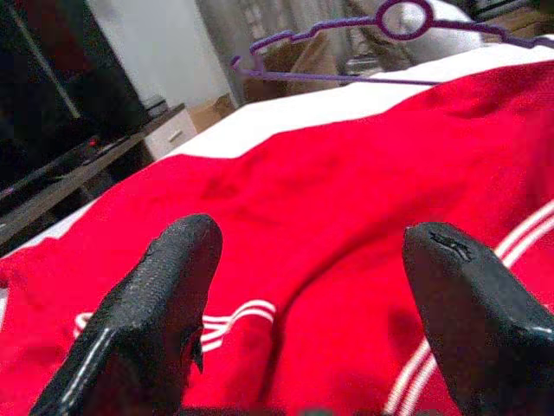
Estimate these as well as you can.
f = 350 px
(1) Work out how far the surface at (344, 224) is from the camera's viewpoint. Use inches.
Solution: That's 8 in.
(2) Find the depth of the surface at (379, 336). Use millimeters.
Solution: It's 134 mm away.
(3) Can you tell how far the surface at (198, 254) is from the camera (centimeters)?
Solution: Roughly 8 cm from the viewpoint.
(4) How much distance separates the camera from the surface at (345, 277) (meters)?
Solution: I'd estimate 0.17 m.
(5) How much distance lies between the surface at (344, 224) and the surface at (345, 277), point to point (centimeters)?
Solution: It's about 4 cm.
